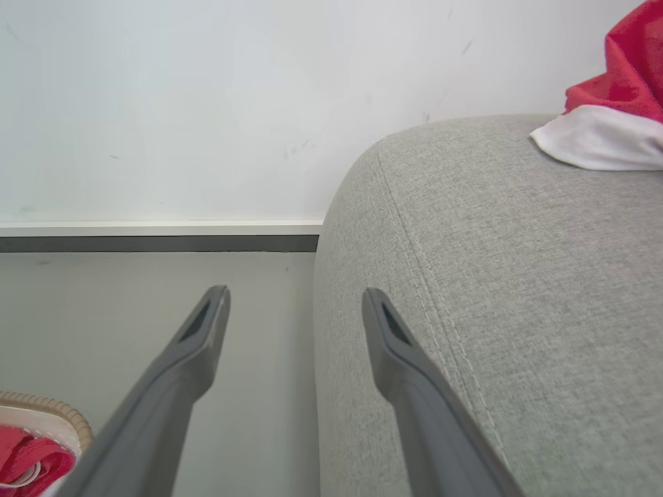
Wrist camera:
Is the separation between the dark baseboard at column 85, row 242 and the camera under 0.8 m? Yep.
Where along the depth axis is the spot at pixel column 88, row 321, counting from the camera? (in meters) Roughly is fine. 0.50 m.
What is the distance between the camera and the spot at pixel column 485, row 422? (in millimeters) 112 mm.
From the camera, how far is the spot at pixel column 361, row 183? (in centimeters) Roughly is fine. 26 cm.
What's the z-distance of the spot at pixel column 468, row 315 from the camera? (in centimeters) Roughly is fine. 14 cm.
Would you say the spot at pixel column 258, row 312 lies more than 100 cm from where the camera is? Nope.
